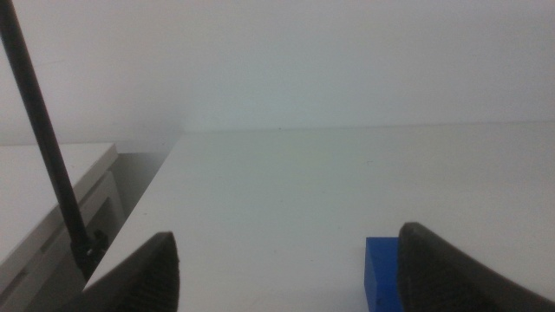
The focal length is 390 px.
alignment offset from the gripper's centerline to the thin dark rod near (12, 35) (millimetres; positive means left and up) = 252, 40
